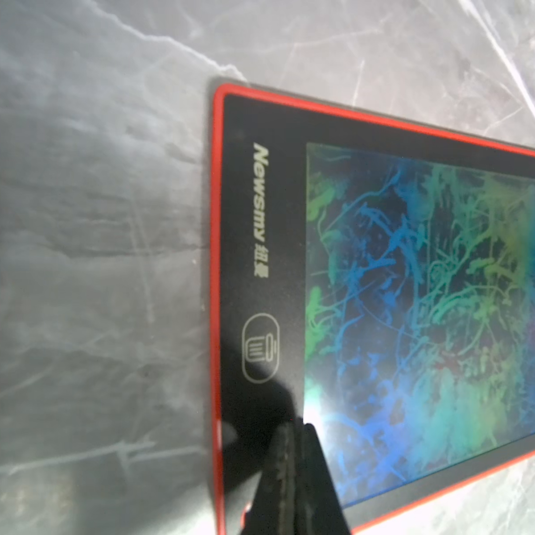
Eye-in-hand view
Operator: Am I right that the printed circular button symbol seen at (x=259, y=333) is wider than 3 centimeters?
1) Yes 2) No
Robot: 2
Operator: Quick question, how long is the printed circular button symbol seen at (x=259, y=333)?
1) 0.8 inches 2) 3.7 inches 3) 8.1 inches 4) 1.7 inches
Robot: 1
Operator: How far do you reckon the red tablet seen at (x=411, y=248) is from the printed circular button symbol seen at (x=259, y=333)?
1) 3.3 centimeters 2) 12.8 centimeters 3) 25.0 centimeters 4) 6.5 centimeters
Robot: 4
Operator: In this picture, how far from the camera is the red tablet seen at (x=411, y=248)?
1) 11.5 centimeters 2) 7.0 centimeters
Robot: 1
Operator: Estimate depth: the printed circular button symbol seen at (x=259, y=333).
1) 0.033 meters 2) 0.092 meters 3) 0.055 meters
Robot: 2
